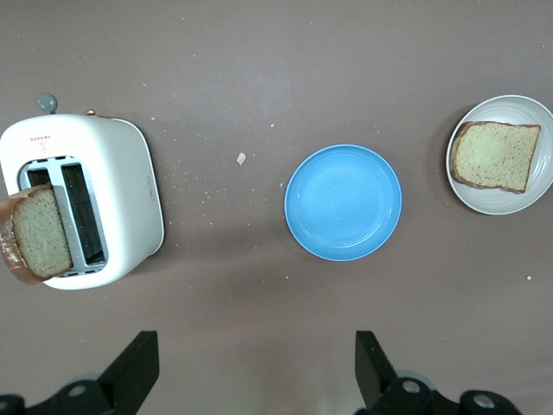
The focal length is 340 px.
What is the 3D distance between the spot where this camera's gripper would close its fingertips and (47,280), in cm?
34.0

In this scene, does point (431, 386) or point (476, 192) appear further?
point (431, 386)

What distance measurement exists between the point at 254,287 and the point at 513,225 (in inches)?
19.03

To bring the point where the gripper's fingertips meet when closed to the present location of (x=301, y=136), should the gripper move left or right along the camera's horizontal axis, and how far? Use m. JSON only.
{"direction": "right", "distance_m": 0.047}

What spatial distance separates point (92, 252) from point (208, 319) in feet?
0.85

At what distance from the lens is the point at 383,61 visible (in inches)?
21.34

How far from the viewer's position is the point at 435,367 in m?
0.65

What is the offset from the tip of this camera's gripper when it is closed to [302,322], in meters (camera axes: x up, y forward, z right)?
(-0.144, 0.459, 0.054)

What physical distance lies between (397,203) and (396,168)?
61 mm

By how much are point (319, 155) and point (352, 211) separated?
11.5 cm

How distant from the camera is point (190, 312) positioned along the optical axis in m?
0.61

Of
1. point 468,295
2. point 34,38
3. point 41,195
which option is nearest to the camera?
point 41,195

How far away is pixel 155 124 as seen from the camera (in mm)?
549

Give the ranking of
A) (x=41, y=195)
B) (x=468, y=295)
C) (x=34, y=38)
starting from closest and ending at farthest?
1. (x=41, y=195)
2. (x=34, y=38)
3. (x=468, y=295)

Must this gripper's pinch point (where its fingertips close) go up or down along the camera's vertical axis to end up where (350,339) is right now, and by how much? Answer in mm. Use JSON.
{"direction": "down", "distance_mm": 181}

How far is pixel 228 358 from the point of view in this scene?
2.078 feet

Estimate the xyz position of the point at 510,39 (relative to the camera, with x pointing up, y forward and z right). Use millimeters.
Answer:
(280, 541, 376)

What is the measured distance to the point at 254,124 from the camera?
55.5 cm

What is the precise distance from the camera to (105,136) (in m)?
0.42

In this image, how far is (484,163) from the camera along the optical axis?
1.816ft

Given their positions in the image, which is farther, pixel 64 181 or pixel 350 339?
pixel 350 339

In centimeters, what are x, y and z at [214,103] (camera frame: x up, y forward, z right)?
(17.6, 54.6, -10.5)

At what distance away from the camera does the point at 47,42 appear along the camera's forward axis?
20.50 inches

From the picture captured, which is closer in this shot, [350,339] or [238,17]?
[238,17]

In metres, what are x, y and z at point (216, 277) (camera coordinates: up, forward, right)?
(-0.120, 0.603, -0.113)

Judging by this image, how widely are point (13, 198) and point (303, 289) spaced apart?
446 millimetres

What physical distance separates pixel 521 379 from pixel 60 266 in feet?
2.74
